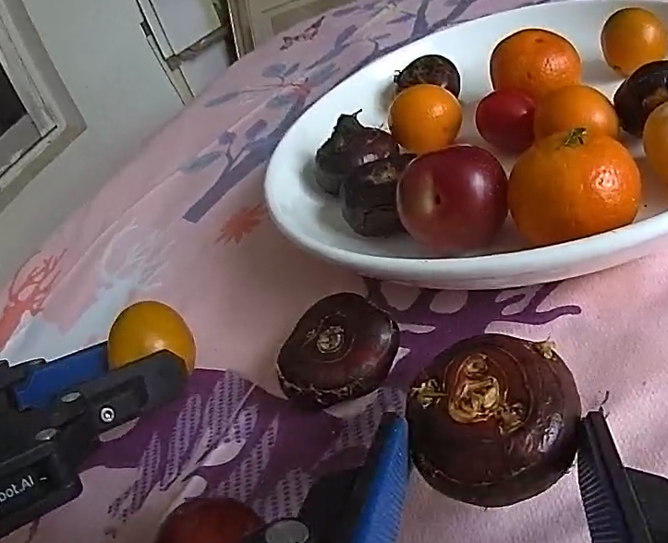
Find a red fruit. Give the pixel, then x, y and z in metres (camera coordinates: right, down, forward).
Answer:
(206,531), at (-0.039, 0.069, 0.143)

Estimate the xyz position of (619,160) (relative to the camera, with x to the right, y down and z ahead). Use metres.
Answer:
(0.089, -0.037, 0.162)

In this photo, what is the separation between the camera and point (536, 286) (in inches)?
7.61

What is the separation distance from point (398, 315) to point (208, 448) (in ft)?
0.300

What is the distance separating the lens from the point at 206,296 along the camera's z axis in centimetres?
29.0

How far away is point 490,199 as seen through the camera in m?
0.187

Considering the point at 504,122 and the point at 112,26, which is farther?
the point at 112,26

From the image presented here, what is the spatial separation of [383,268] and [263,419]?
0.078 metres

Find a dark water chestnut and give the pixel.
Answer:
(494, 417)

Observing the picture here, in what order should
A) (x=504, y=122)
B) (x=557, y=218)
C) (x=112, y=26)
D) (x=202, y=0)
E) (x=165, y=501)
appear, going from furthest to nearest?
1. (x=202, y=0)
2. (x=112, y=26)
3. (x=504, y=122)
4. (x=165, y=501)
5. (x=557, y=218)

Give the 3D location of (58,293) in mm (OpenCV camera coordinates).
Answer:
(-208, 14, 388)

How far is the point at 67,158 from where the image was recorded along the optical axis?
1260 millimetres

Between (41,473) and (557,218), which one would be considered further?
(557,218)

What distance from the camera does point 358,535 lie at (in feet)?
0.264

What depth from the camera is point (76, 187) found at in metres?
1.280

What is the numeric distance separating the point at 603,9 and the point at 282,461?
1.016 feet

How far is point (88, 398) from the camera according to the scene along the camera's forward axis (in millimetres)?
171

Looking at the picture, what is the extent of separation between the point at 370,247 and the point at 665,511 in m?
0.169

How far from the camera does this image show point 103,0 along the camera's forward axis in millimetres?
1251
